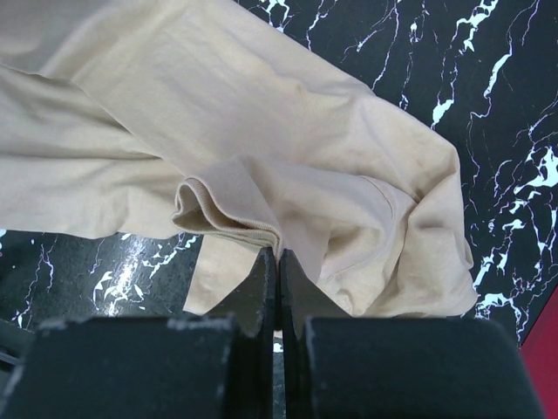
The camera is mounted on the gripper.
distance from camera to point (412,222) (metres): 0.292
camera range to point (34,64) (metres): 0.298
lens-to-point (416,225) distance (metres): 0.292
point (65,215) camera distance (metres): 0.313
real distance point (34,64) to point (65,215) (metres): 0.135
